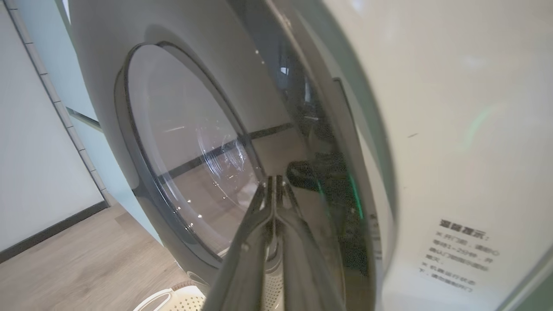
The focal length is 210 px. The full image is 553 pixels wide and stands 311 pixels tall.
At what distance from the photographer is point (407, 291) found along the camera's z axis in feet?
0.39

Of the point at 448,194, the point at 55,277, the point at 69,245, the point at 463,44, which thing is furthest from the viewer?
the point at 69,245

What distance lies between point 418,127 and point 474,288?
0.09m

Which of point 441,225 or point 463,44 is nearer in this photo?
point 463,44

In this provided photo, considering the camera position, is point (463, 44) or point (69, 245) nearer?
point (463, 44)

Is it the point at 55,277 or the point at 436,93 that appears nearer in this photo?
the point at 436,93

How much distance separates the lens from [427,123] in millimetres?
82

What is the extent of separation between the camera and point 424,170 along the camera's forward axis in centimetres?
8.9

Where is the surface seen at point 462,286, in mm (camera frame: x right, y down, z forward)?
(97, 69, 103)

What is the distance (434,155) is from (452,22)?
4.9 cm

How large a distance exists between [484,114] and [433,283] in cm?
9.4

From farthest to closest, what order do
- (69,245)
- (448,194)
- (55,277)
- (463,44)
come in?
1. (69,245)
2. (55,277)
3. (448,194)
4. (463,44)

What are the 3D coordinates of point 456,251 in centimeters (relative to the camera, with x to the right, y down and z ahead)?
(8.7, 4.7, 9.7)

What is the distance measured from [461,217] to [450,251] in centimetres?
2.2

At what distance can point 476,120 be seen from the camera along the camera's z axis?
7.4cm

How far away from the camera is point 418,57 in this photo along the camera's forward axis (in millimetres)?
75

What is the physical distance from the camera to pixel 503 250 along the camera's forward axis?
0.283 ft

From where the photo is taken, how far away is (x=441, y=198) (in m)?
0.09

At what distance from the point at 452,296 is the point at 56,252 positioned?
1615 mm

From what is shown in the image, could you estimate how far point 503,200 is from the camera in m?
0.08

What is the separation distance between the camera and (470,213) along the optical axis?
0.286ft

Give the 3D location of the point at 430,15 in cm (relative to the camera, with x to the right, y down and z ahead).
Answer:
(5.3, -4.7, 6.9)

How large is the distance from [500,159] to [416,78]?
43 mm
